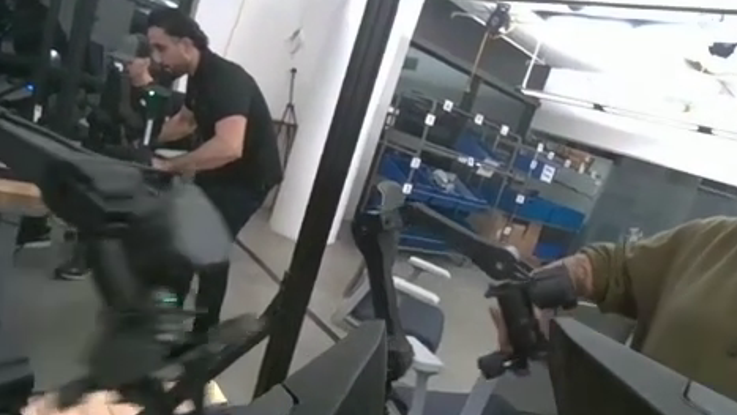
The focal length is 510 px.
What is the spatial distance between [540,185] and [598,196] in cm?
61.6

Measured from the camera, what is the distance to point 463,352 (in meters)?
3.446

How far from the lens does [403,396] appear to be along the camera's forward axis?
1666 millimetres

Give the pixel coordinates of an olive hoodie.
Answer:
(707, 292)

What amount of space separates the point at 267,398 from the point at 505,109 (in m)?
5.671

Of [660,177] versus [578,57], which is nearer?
[660,177]

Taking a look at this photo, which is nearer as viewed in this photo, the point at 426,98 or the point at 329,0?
the point at 329,0

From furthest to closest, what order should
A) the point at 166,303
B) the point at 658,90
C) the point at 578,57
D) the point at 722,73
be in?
the point at 578,57 → the point at 658,90 → the point at 722,73 → the point at 166,303

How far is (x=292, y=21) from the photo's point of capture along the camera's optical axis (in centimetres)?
481.0

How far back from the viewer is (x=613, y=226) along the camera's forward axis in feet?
16.144

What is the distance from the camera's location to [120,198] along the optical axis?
0.501 metres

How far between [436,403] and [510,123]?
14.163 ft

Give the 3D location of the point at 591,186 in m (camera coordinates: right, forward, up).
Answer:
(2.337, 5.160, 0.219)

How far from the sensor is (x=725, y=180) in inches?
167.59

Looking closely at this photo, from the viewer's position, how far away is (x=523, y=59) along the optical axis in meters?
5.418

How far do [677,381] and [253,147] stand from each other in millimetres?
2155

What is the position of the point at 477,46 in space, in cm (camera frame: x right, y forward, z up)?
(115.0, 536.4, 168.0)

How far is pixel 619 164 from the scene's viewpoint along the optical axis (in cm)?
503.6
